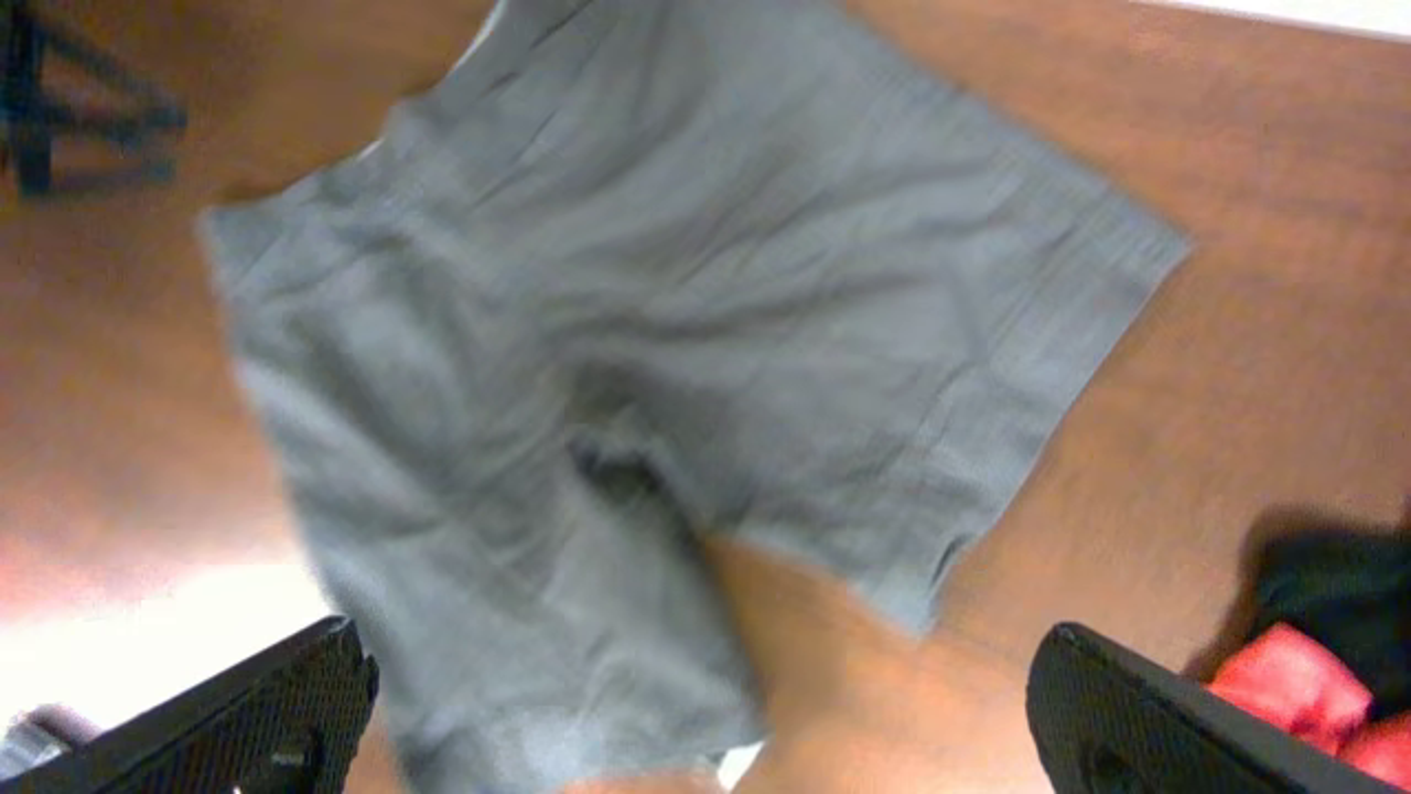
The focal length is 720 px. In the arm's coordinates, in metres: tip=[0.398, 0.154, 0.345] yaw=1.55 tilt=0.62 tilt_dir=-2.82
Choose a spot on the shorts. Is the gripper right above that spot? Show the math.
Shorts: pixel (702, 287)
Going straight down, the gripper lands at: (836, 538)
Gap right in the image ≈ -0.085 m
Gap up in the image ≈ 0.163 m
Image right, in the arm's axes = (cos(yaw), sin(yaw)) = (cos(1.55), sin(1.55)) = (0.021, 1.000)
Image up, in the arm's axes = (-sin(yaw), cos(yaw)) = (-1.000, 0.021)
Move = gap right × image right + gap up × image up = -0.085 × (0.021, 1.000) + 0.163 × (-1.000, 0.021) = (-0.165, -0.082) m
New position = tip + move = (0.398, 0.154) + (-0.165, -0.082) = (0.233, 0.072) m
Distance to move = √((-0.165)² + (-0.082)²) = 0.184 m
Lined up (within 0.02 m)? 0.184 ≥ 0.02, so no
